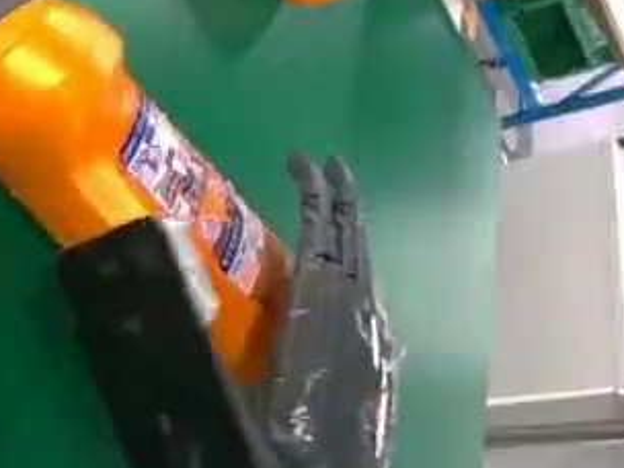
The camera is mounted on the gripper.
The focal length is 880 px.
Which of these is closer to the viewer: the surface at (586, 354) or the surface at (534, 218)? The surface at (586, 354).
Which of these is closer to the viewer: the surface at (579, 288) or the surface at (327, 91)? The surface at (327, 91).
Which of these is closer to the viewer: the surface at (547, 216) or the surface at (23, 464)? The surface at (23, 464).
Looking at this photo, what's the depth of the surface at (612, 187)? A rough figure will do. Roughly 1.6 metres.
